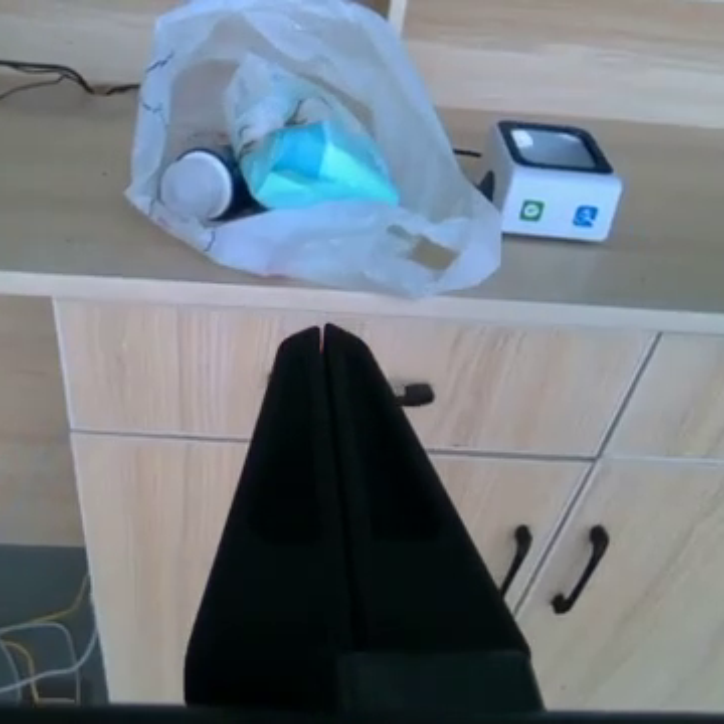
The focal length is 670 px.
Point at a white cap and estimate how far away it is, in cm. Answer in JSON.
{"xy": [198, 184], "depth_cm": 50.9}
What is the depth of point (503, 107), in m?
0.857
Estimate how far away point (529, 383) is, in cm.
53.2
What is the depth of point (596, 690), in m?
0.832
